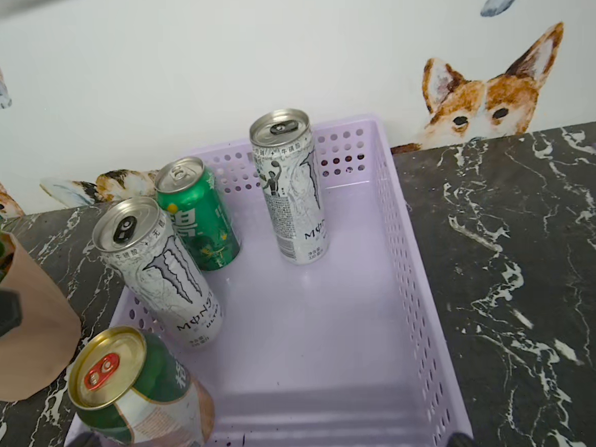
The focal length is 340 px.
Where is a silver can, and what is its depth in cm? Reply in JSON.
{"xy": [283, 148], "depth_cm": 28.4}
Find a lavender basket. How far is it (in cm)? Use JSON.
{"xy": [337, 395], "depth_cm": 29.0}
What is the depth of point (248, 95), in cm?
46.3
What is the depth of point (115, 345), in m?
0.24
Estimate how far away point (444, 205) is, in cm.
39.2
